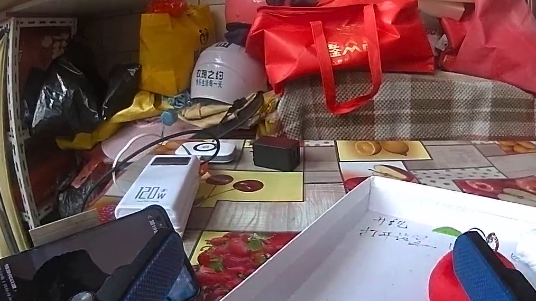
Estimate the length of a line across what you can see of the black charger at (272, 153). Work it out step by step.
Real span ≈ 7.4 cm
Endpoints: (252, 153), (301, 153)
Span in pixels = 301 − 252 = 49 px
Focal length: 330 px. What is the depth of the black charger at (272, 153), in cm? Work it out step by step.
Depth = focal length × real span ÷ span in pixels = 330 × 7.4 ÷ 49 = 49.8 cm
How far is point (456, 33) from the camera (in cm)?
77.5
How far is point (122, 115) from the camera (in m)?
0.74
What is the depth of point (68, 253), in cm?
15.6
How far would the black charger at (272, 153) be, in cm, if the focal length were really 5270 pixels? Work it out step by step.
Depth = focal length × real span ÷ span in pixels = 5270 × 7.4 ÷ 49 = 795.9 cm
